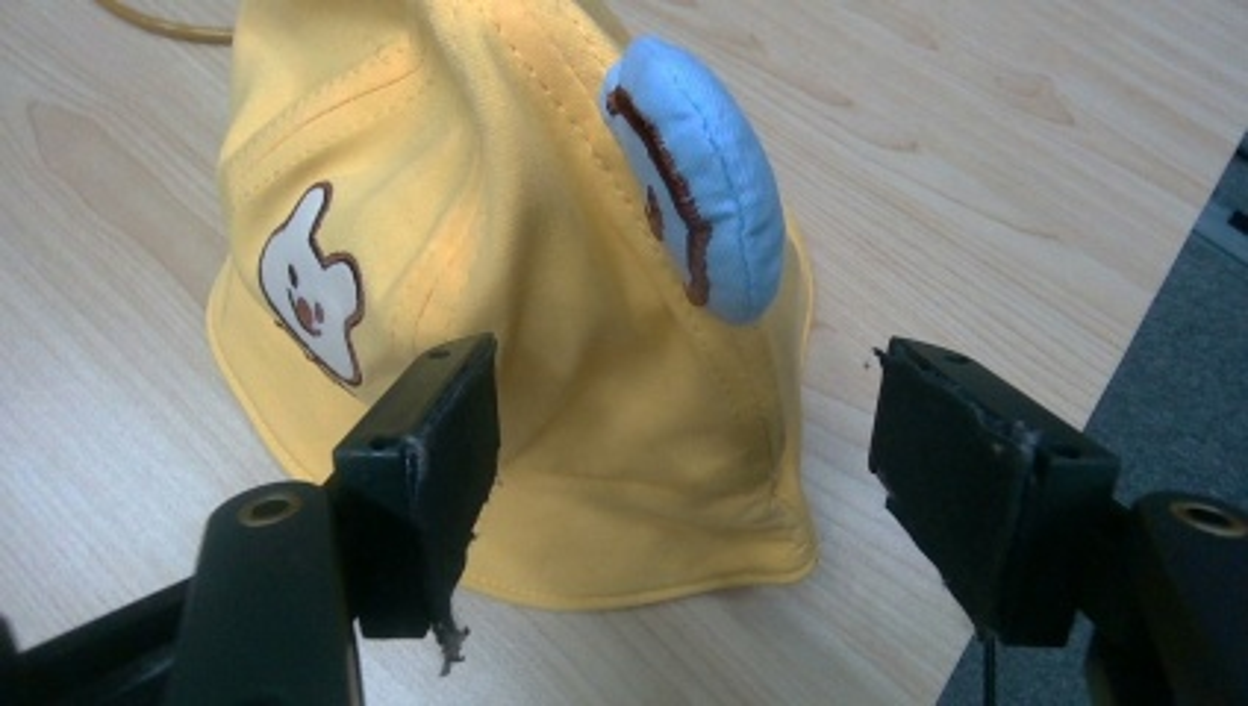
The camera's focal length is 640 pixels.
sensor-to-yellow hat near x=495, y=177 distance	4.3 inches
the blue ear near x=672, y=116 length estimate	1.6 inches
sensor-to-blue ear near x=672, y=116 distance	3.2 inches
